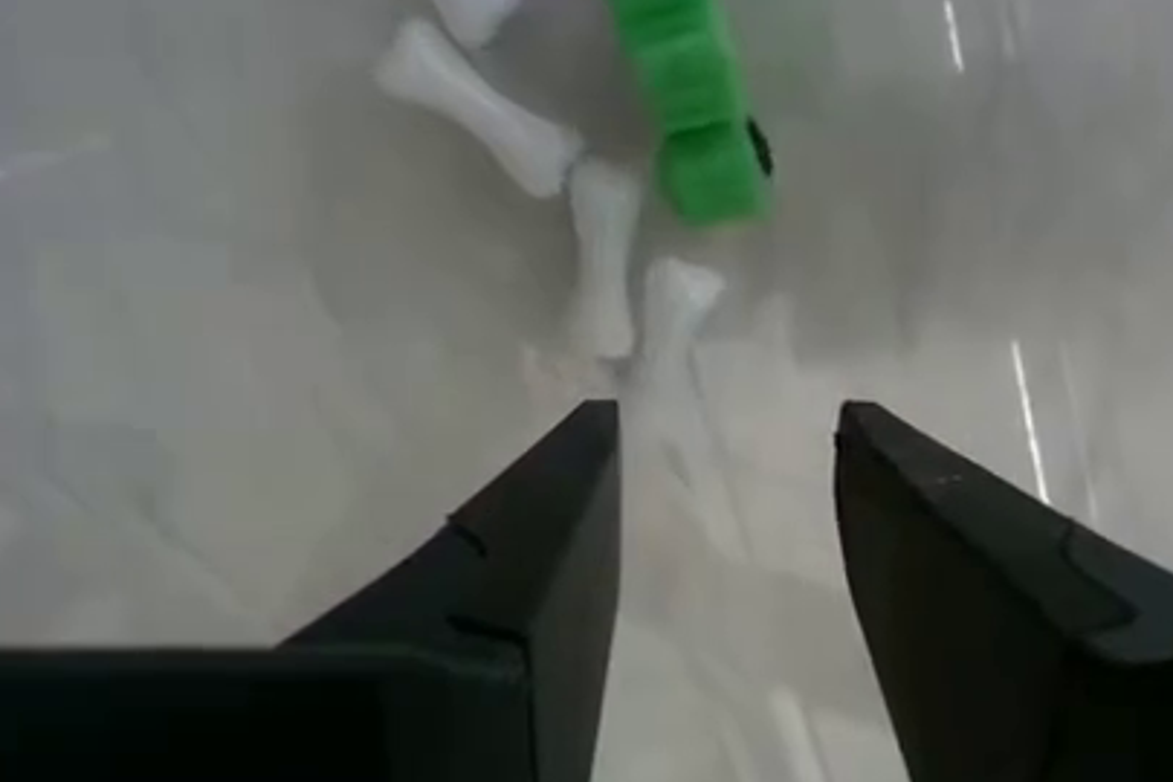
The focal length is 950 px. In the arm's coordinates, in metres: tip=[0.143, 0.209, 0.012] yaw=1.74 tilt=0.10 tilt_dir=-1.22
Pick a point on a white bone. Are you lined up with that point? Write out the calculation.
White bone: at (603, 256)
Spot straight below the gripper: (754, 391)
Error right in the picture ≈ -0.019 m
Error up in the picture ≈ 0.018 m
Picture right, in the arm's axes = (cos(yaw), sin(yaw)) = (cos(1.74), sin(1.74)) = (-0.168, 0.986)
Picture up, in the arm's axes = (-sin(yaw), cos(yaw)) = (-0.986, -0.168)
Move = error right × picture right + error up × picture up = -0.019 × (-0.168, 0.986) + 0.018 × (-0.986, -0.168) = (-0.015, -0.022) m
Goal = tip + move = (0.143, 0.209) + (-0.015, -0.022) = (0.128, 0.187) m
Length of the move = √((-0.015)² + (-0.022)²) = 0.027 m
Lined up (within 0.02 m)? 0.027 ≥ 0.02, so no
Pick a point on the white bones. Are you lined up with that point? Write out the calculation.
White bones: at (476, 99)
Spot straight below the gripper: (754, 391)
Error right in the picture ≈ -0.033 m
Error up in the picture ≈ 0.038 m
Picture right, in the arm's axes = (cos(yaw), sin(yaw)) = (cos(1.74), sin(1.74)) = (-0.168, 0.986)
Picture up, in the arm's axes = (-sin(yaw), cos(yaw)) = (-0.986, -0.168)
Move = error right × picture right + error up × picture up = -0.033 × (-0.168, 0.986) + 0.038 × (-0.986, -0.168) = (-0.032, -0.039) m
Goal = tip + move = (0.143, 0.209) + (-0.032, -0.039) = (0.111, 0.170) m
Length of the move = √((-0.032)² + (-0.039)²) = 0.050 m
Lined up (within 0.02 m)? 0.050 ≥ 0.02, so no
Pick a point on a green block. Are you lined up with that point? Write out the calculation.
Green block: at (690, 62)
Spot straight below the gripper: (754, 391)
Error right in the picture ≈ -0.008 m
Error up in the picture ≈ 0.044 m
Picture right, in the arm's axes = (cos(yaw), sin(yaw)) = (cos(1.74), sin(1.74)) = (-0.168, 0.986)
Picture up, in the arm's axes = (-sin(yaw), cos(yaw)) = (-0.986, -0.168)
Move = error right × picture right + error up × picture up = -0.008 × (-0.168, 0.986) + 0.044 × (-0.986, -0.168) = (-0.042, -0.015) m
Goal = tip + move = (0.143, 0.209) + (-0.042, -0.015) = (0.101, 0.194) m
Length of the move = √((-0.042)² + (-0.015)²) = 0.045 m
Lined up (within 0.02 m)? 0.045 ≥ 0.02, so no
